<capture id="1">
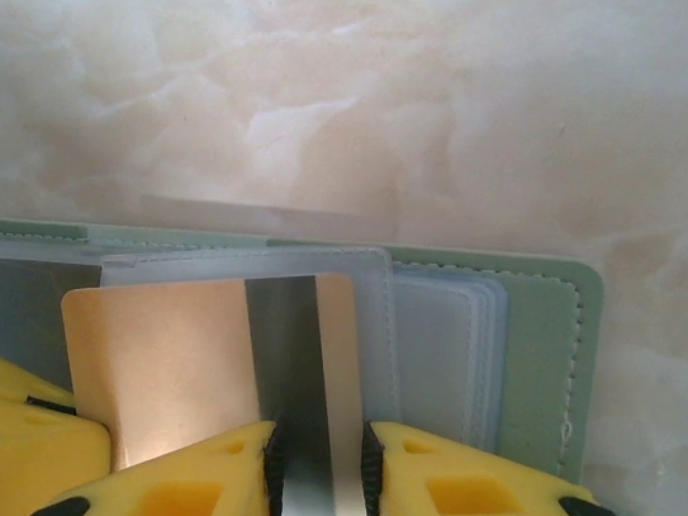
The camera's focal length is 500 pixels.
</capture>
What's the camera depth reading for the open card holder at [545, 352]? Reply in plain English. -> Roughly 0.084 m.
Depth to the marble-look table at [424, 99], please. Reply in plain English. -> 0.085 m or so.
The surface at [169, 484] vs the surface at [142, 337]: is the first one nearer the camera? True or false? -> True
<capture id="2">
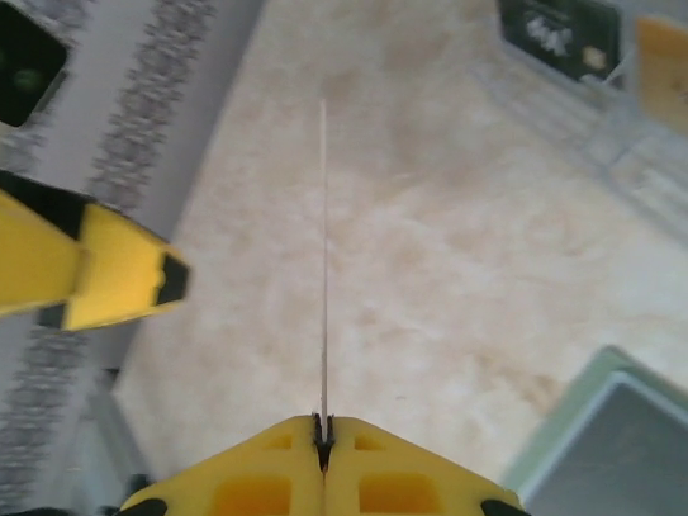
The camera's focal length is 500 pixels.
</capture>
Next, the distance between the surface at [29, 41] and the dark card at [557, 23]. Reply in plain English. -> My estimate is 0.232 m.
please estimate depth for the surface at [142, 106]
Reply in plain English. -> Roughly 0.626 m from the viewpoint.
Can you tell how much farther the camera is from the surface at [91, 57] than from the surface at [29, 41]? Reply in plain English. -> 0.391 m.
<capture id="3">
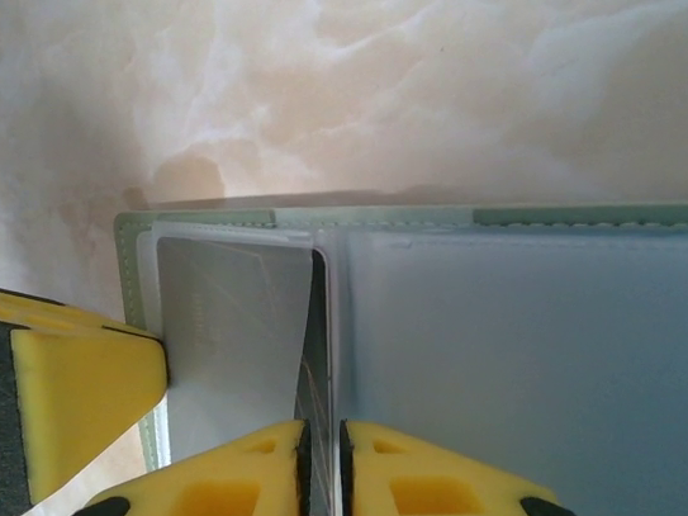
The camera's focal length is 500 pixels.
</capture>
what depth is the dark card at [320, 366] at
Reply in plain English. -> 0.109 m.
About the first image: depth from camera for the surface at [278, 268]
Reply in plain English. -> I'd estimate 0.087 m.
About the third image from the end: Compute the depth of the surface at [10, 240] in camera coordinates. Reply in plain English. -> Approximately 0.110 m.
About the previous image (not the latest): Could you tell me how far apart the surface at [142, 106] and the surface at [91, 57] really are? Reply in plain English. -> Around 0.078 m, point to point.
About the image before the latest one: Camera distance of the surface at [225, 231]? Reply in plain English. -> 0.540 m from the camera.
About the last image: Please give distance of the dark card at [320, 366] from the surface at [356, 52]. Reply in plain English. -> Best guess: 0.064 m.
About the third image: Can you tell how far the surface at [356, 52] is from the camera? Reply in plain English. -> It's 0.092 m away.
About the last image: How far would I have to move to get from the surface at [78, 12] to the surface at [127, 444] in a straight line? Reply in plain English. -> My estimate is 0.133 m.
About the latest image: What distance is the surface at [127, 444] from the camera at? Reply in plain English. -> The depth is 0.161 m.
